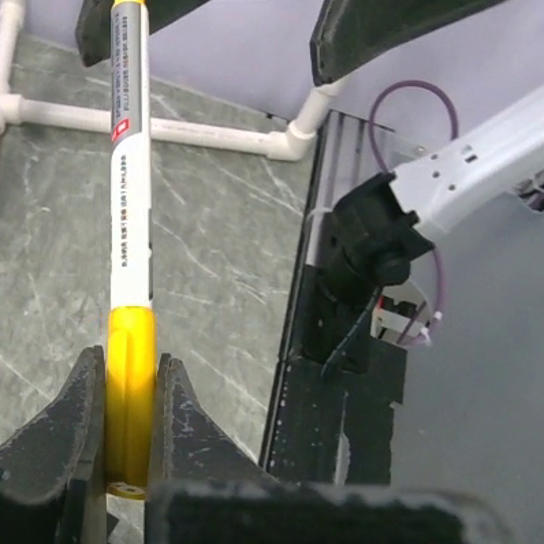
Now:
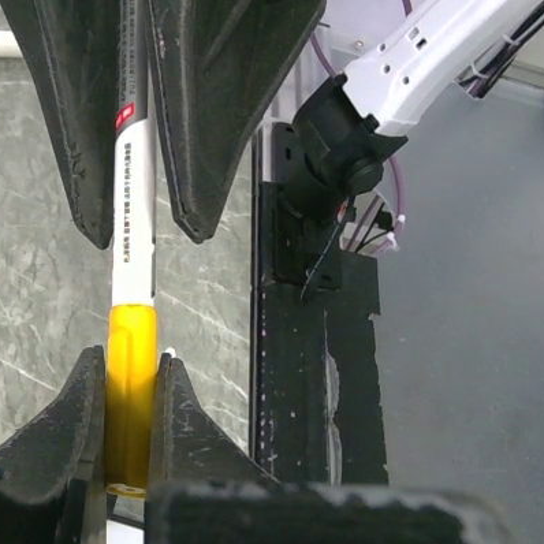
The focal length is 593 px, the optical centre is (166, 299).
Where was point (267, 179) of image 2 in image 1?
[310, 263]
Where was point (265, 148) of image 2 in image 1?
[313, 234]
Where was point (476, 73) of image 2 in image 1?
[536, 187]
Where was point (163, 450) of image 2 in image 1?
on the gripper
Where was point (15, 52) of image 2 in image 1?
[100, 127]
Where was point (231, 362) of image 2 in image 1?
[247, 426]
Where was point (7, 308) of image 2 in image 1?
[51, 344]
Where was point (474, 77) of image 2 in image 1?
[535, 191]
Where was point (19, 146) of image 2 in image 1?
[88, 207]
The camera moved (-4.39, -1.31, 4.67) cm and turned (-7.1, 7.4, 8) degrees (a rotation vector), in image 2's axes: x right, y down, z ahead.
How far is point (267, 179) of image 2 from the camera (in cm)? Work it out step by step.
Match in image 1: (310, 263)
Lens distortion: small
With the camera's turn undone = (310, 263) rotated by (7.1, -7.4, -8) degrees = (221, 176)
Parallax in x = 221 − 267 = -46 px
Pixels from centre = 221 − 166 = 55 px
Depth = (focal length × move right − pixels from centre × move ahead) / parallax = (593 × (-4.39) − 55 × 4.67) / (-46) = (-2603.27 − 256.85) / (-46) = -2860.12 / (-46) = 62.2 cm
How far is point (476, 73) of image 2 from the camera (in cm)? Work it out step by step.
Match in image 1: (536, 187)
Lens distortion: small
With the camera's turn undone = (536, 187) rotated by (7.1, -7.4, -8) degrees = (425, 75)
Parallax in x = 425 − 476 = -51 px
Pixels from centre = 425 − 166 = 259 px
Depth = (focal length × move right − pixels from centre × move ahead) / parallax = (593 × (-4.39) − 259 × 4.67) / (-51) = (-2603.27 − 1209.53) / (-51) = -3812.8 / (-51) = 74.8 cm
